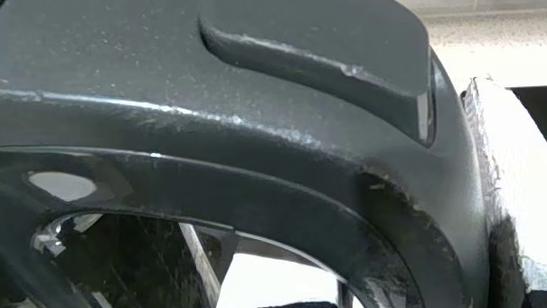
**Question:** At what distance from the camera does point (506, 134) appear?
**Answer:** 0.103 meters

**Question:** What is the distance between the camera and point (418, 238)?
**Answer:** 0.073 meters

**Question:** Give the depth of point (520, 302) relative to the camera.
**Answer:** 0.078 meters

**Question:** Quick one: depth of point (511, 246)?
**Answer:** 0.084 meters

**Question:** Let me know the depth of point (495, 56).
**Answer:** 0.597 meters

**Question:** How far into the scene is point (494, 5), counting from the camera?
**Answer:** 0.569 meters

